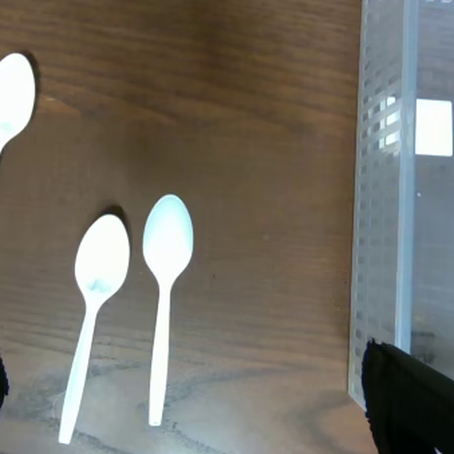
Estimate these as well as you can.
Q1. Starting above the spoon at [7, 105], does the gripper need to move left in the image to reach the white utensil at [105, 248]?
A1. no

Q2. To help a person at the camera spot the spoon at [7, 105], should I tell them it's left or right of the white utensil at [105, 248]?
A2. left

